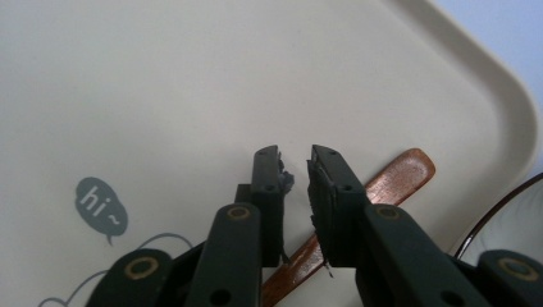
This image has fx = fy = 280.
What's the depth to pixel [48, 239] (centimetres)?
12.9 cm or so.
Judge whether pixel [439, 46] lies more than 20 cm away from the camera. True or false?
false
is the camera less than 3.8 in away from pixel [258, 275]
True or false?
true
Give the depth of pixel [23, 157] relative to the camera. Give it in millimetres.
Somewhere near 135 mm.
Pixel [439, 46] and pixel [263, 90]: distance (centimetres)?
Somewhere around 9.1 cm.
